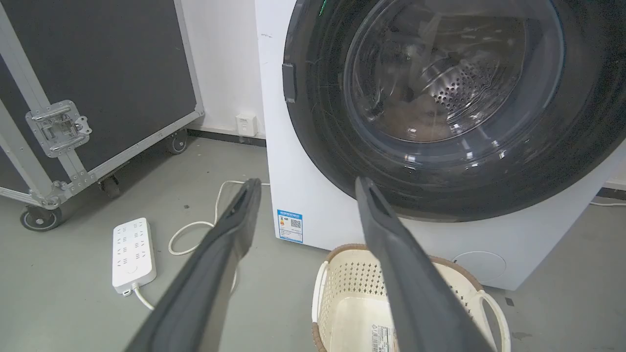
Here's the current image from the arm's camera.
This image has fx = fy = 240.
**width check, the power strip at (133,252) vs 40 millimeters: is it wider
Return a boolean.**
True

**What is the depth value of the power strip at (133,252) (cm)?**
Approx. 65.2 centimeters.

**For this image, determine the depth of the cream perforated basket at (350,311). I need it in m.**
Approx. 0.544 meters.

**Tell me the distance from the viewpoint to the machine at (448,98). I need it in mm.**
Approx. 417 millimeters.

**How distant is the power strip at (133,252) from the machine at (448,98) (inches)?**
Approx. 33.7 inches.

